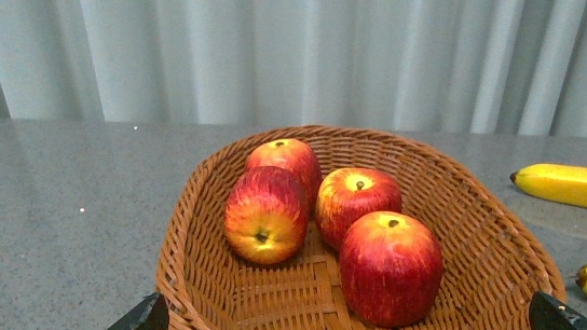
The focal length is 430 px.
Operator: Should the hand be moved left or right to match up with the red-yellow streaked apple @ (x=265, y=214)? Reply in plain English.
Robot: The red-yellow streaked apple @ (x=265, y=214)? left.
Operator: Should the hand be moved left or right to match up with the red-and-yellow apple @ (x=391, y=256)? Reply in plain English.
Robot: The red-and-yellow apple @ (x=391, y=256)? right.
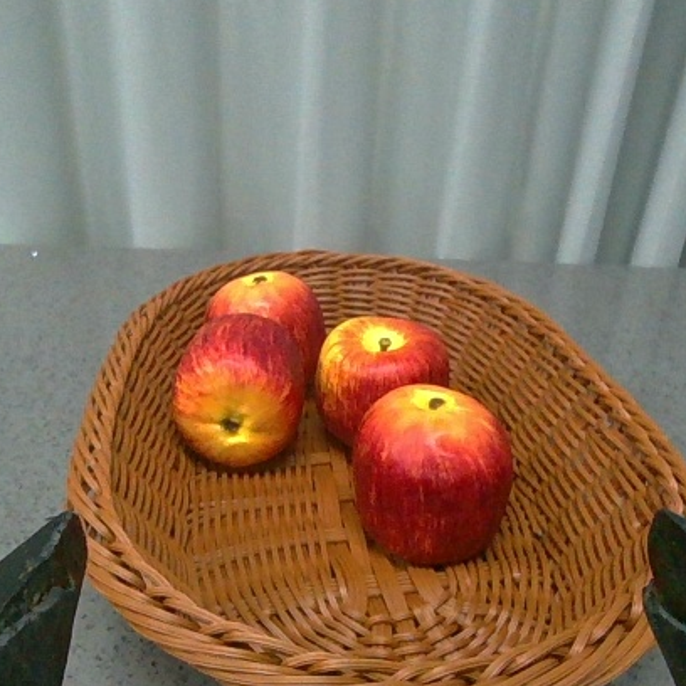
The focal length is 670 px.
Operator: Should the hand be moved left or right to match up with the red-and-yellow apple @ (x=432, y=454)? Reply in plain English.
Robot: The red-and-yellow apple @ (x=432, y=454)? right.
Operator: Should the hand be moved left or right to match up with the red-yellow streaked apple @ (x=237, y=387)? Reply in plain English.
Robot: The red-yellow streaked apple @ (x=237, y=387)? left.
